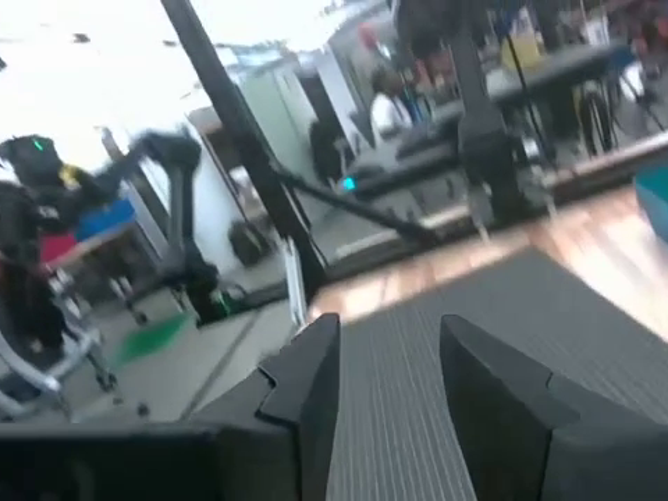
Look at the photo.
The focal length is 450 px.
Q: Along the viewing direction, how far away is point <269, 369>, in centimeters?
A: 7.6 centimeters
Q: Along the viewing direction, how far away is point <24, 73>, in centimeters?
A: 365.6 centimeters
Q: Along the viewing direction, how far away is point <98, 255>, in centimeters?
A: 365.0 centimeters
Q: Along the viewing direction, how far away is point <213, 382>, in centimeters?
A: 253.6 centimeters
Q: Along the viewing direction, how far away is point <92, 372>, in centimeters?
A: 316.9 centimeters
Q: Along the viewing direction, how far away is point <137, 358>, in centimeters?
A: 344.5 centimeters
